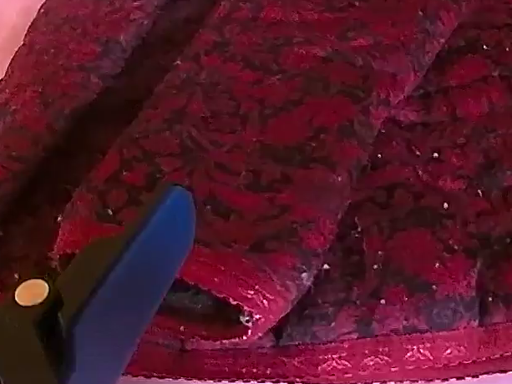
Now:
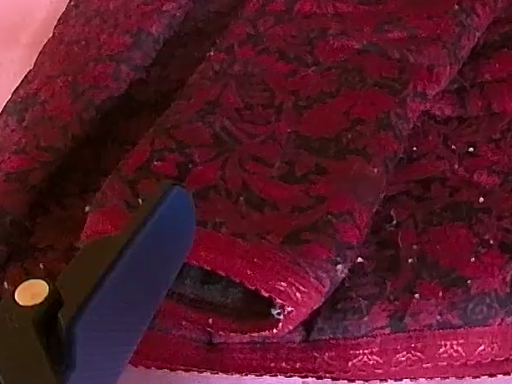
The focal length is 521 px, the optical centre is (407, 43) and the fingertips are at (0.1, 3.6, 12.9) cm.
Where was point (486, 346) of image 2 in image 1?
[453, 349]
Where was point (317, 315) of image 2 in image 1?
[286, 321]
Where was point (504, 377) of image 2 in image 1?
[472, 380]
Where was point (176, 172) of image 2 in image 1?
[144, 182]
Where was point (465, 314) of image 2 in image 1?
[431, 318]
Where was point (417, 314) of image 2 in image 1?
[383, 319]
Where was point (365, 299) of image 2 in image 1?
[332, 305]
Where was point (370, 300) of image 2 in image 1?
[337, 307]
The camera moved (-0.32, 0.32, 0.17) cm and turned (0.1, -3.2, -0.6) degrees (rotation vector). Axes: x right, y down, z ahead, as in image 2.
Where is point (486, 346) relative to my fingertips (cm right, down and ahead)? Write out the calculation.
Same point in image 1: (453, 349)
Lens distortion: too large to triangulate
Depth by eye: about 13.1 cm
Right of the camera: about 2.3 cm
Down from the camera: about 8.8 cm
Offset = (right, down, depth) - fingertips = (2.3, 8.8, 13.1) - (0.1, 3.6, 12.9) = (2.2, 5.2, 0.2) cm
Between the fingers? no
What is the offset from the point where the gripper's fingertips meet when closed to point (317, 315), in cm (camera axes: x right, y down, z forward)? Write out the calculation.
Same point in image 1: (286, 321)
Lens distortion: too large to triangulate
Depth by eye: about 13.6 cm
Right of the camera: about -2.6 cm
Down from the camera: about 8.0 cm
Offset = (right, down, depth) - fingertips = (-2.6, 8.0, 13.6) - (0.1, 3.6, 12.9) = (-2.7, 4.4, 0.7) cm
Between the fingers? no
